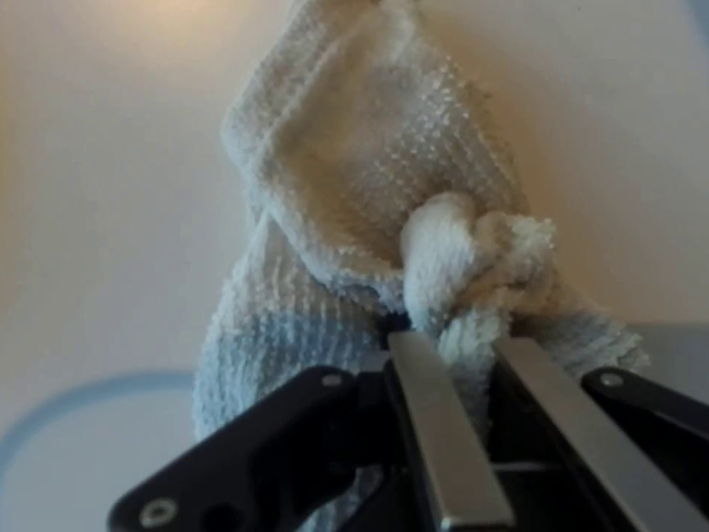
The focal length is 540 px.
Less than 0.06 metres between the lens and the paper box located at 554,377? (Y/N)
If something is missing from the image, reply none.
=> none
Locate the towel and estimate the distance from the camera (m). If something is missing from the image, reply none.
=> 371,162, 0.147 metres
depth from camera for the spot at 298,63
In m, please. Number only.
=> 0.148
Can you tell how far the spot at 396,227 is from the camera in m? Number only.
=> 0.146
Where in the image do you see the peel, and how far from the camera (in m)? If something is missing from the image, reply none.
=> none
